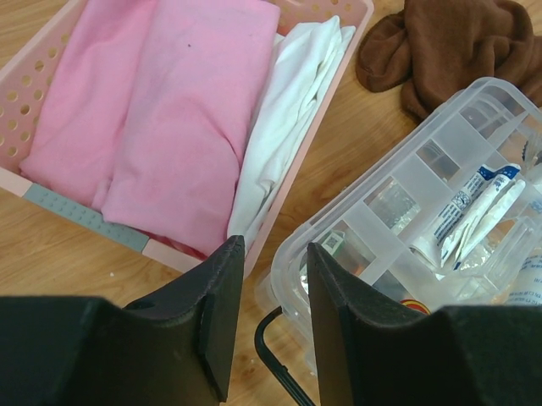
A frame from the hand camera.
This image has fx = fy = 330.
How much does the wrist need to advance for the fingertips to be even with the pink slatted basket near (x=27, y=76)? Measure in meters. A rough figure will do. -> 0.14 meters
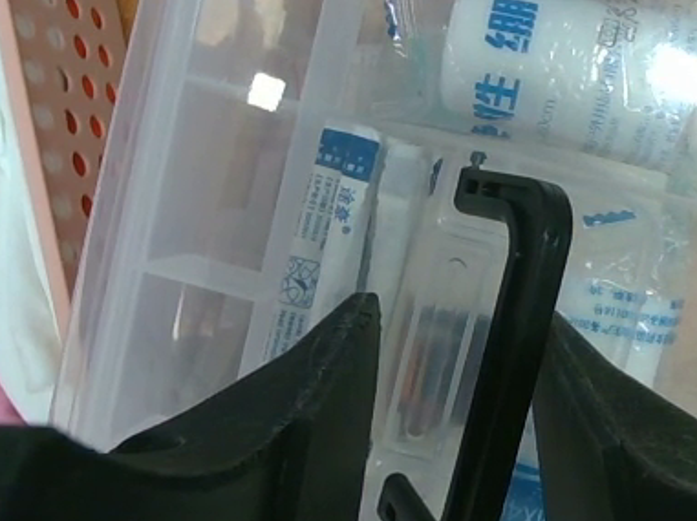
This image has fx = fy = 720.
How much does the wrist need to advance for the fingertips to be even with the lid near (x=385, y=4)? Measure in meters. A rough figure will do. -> 0.06 meters
